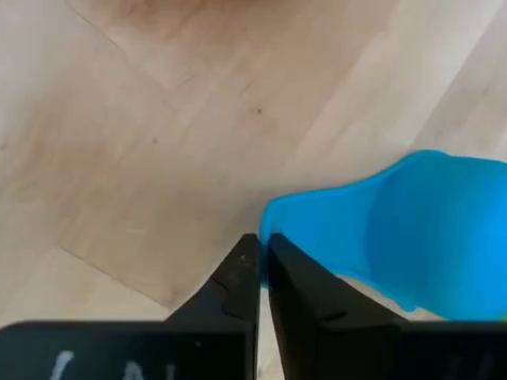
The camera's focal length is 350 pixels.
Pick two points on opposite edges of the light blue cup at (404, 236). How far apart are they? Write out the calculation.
Physical span ~ 6.1 cm
Edges: (392, 297), (422, 151)
Span in the image = sqrt((422 - 392)**2 + (297 - 151)**2) = 149 px
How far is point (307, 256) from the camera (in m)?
0.088
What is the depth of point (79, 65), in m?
0.089
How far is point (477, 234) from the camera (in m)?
0.115
